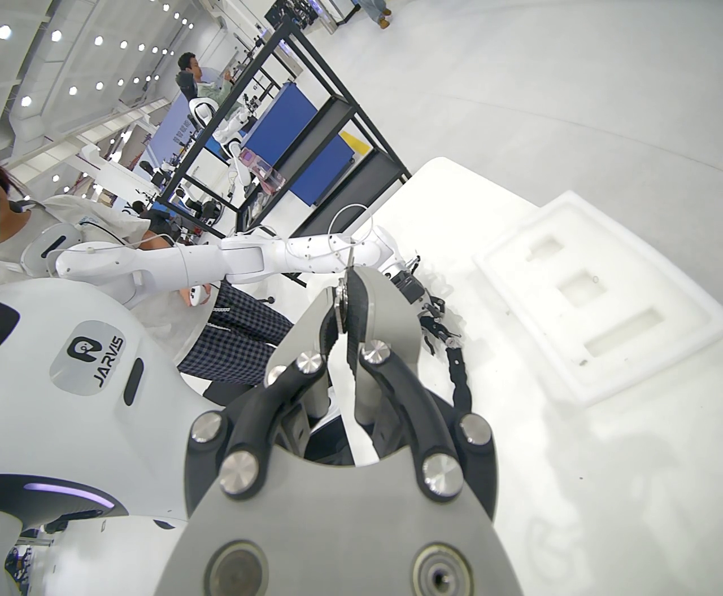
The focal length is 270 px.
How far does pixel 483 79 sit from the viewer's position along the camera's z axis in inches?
77.30

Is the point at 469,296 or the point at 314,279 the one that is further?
the point at 314,279

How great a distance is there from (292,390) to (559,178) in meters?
1.634

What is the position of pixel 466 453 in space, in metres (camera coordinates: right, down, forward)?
(0.028, 0.042, 0.065)

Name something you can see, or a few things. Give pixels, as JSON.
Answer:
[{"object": "key", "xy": [340, 302]}]

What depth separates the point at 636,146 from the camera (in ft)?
3.502

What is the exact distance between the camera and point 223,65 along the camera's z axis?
18.326 ft

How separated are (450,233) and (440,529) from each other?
66.7 cm

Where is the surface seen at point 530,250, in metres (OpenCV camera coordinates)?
(0.316, -0.062, 0.474)

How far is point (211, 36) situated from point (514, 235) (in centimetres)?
817.9

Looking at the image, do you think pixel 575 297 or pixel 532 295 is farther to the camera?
pixel 532 295

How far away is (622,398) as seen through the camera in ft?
1.099

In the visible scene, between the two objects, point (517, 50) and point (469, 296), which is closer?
point (469, 296)

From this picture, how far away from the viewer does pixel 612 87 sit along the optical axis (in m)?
1.265

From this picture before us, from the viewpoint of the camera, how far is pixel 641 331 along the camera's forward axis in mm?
329

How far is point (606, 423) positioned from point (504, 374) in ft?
0.479

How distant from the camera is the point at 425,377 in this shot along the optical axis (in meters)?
0.533

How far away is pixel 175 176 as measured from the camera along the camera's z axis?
1124 millimetres
